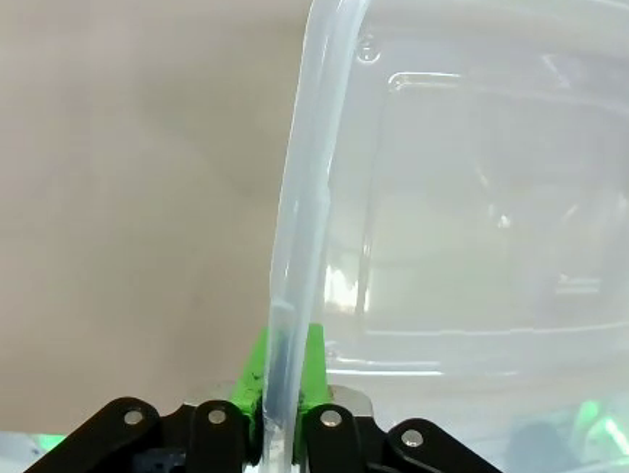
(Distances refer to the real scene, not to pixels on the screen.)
From the point at <116, 132>, how far is the point at <390, 324>?
19.9cm
Depth estimate for the point at <547, 135>, please.
29.2cm
How far into the scene is the point at <390, 324>, counting from the camera?
31.9cm
the depth at the point at <434, 84>?
27.1cm
